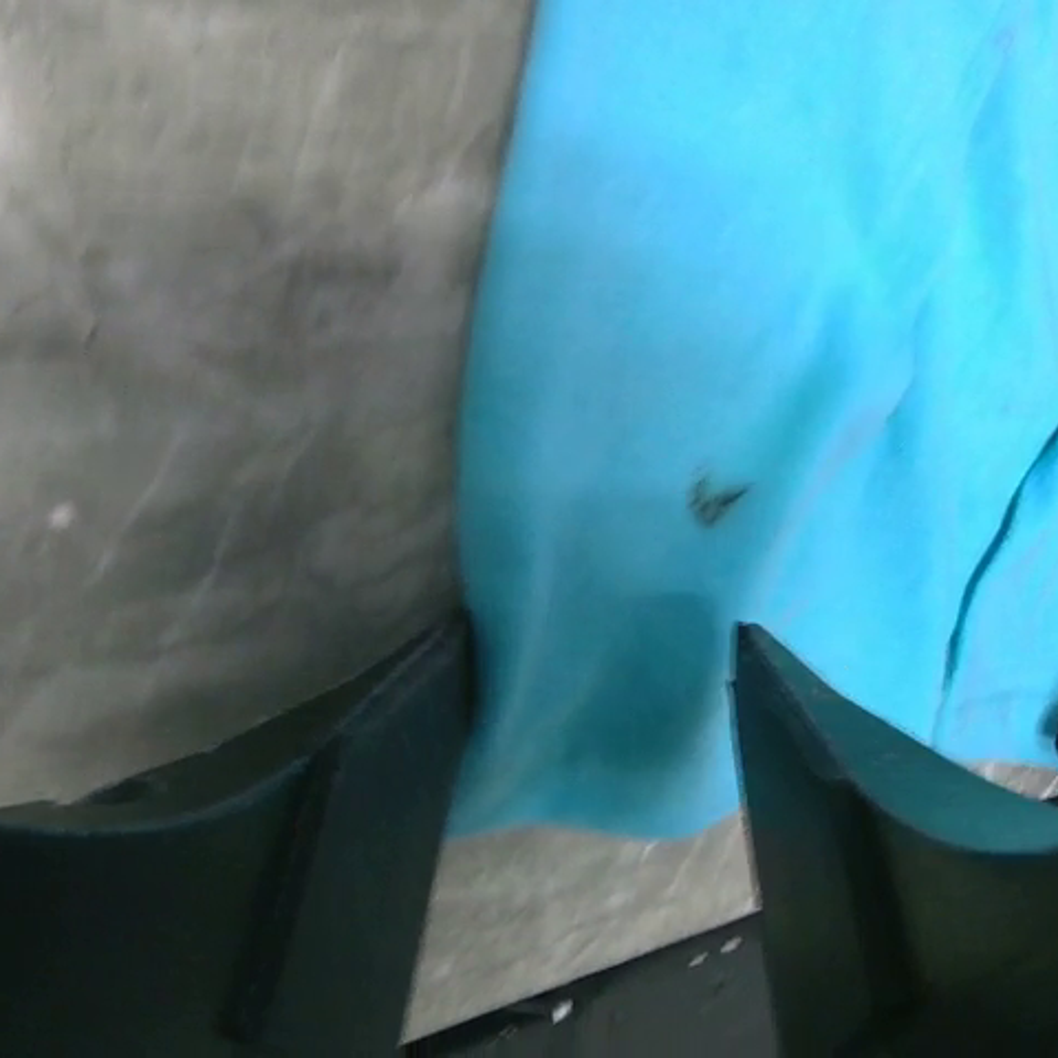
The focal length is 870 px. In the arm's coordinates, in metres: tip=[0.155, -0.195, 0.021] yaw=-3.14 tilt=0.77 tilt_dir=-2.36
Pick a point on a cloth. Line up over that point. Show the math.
Cloth: at (856, 287)
Going straight down, the gripper lands at: (571, 619)
Error right in the image: about 0.067 m
Error up in the image: about 0.055 m
Image right, in the arm's axes = (cos(yaw), sin(yaw)) = (cos(-3.14), sin(-3.14)) = (-1.000, -0.002)
Image up, in the arm's axes = (-sin(yaw), cos(yaw)) = (0.002, -1.000)
Move = error right * image right + error up * image up = 0.067 * (-1.000, -0.002) + 0.055 * (0.002, -1.000) = (-0.067, -0.055) m
Target = tip + move = (0.155, -0.195) + (-0.067, -0.055) = (0.088, -0.250) m
Length of the move = sqrt((-0.067)^2 + (-0.055)^2) = 0.087 m
Lined up to begin with (within 0.02 m)? 0.087 >= 0.02, so no
